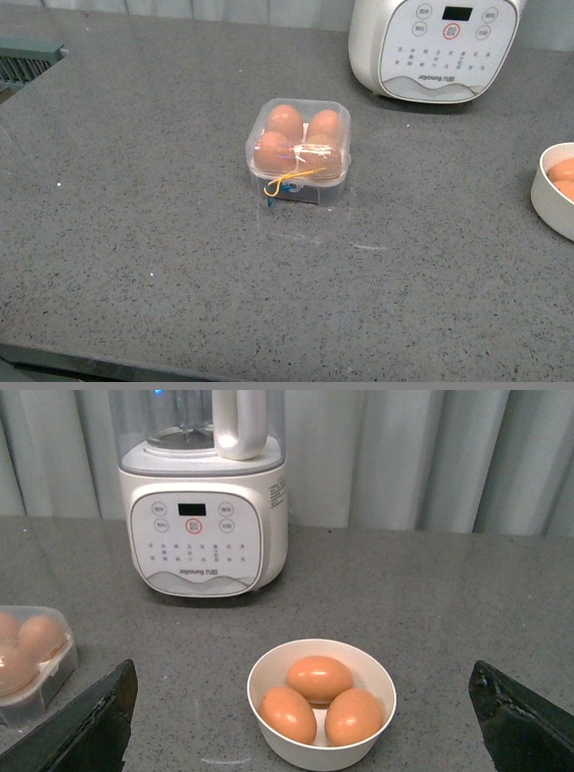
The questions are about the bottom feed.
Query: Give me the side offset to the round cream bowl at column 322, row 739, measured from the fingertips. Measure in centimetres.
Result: right: 4.0 cm
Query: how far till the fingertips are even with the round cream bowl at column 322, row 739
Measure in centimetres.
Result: approximately 14.4 cm
